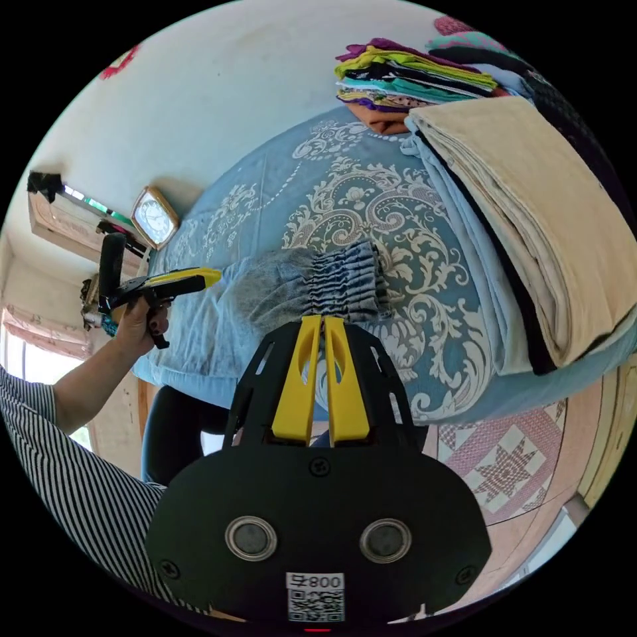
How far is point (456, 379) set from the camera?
0.171m

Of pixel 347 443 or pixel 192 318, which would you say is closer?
pixel 347 443

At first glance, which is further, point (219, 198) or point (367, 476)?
point (219, 198)

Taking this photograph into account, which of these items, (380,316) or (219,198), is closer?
(380,316)

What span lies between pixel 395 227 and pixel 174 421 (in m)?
0.763

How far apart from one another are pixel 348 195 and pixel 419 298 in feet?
0.817

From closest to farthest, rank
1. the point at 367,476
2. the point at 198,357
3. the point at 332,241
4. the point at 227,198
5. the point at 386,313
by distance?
the point at 367,476, the point at 386,313, the point at 332,241, the point at 198,357, the point at 227,198

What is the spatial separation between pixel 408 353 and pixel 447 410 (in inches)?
3.33

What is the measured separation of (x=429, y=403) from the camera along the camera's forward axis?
181mm

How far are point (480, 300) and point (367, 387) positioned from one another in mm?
202

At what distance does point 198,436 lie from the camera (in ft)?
1.543

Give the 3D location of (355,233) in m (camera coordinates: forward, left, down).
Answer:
(0.286, -0.058, -0.148)

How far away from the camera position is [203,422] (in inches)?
20.86

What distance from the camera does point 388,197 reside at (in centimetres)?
27.1

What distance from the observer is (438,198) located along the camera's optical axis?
0.747ft

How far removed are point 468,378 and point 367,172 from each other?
404 millimetres

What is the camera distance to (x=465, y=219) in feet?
0.602

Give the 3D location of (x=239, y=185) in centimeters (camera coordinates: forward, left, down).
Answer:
(59.1, 33.2, -55.9)

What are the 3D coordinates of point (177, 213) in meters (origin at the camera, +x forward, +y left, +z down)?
(0.904, 0.970, -0.738)

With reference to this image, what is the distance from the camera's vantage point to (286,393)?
7.2 centimetres

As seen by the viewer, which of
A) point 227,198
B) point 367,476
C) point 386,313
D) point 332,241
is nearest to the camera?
point 367,476

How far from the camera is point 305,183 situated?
15.23 inches

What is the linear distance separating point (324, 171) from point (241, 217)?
0.293m
